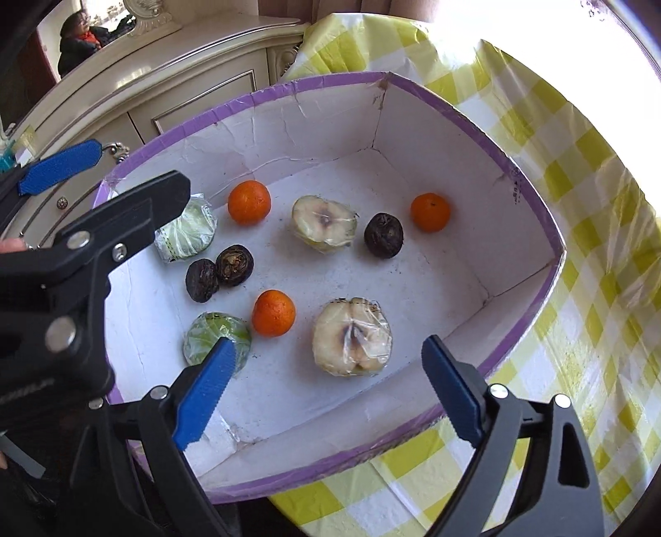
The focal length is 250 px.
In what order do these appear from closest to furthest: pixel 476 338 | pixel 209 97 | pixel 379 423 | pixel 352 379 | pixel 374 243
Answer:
pixel 379 423 < pixel 476 338 < pixel 352 379 < pixel 374 243 < pixel 209 97

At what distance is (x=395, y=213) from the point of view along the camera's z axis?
26.8 centimetres

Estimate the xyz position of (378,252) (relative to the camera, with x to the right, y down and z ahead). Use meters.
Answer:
(0.045, -0.018, 0.233)

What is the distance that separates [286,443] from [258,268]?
16.0 cm

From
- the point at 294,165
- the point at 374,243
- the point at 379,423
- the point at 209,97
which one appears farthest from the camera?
the point at 209,97

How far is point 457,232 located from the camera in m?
0.25

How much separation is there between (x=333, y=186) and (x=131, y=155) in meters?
0.21

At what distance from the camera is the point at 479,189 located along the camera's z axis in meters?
0.20

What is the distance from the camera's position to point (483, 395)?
0.07 metres

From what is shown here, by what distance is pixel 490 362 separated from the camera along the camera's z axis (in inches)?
4.24

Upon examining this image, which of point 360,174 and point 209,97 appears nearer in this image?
point 360,174

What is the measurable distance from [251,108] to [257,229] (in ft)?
0.41

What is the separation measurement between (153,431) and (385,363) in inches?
6.53

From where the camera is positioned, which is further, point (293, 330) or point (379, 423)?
point (293, 330)

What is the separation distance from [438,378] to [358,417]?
0.245ft

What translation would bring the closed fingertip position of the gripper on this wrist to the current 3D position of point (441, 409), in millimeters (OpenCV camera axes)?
(50, 26, -33)

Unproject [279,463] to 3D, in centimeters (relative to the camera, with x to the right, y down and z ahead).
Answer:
(-2.6, 10.2, 10.6)

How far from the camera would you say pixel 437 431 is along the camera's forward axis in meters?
0.19

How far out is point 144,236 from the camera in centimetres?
6.1

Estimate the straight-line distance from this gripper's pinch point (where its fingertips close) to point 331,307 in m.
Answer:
0.07

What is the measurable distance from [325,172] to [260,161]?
7.9cm

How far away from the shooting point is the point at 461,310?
22.9 cm

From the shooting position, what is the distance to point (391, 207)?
270 mm

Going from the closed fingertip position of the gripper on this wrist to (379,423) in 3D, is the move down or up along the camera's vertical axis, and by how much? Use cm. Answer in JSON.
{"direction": "down", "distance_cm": 4.3}

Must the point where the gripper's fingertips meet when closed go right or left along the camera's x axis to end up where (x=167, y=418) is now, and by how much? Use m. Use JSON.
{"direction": "left", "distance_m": 0.053}

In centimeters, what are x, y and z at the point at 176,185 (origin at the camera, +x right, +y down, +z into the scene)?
(-5.5, -3.1, 7.5)

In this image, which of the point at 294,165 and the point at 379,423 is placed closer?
the point at 379,423
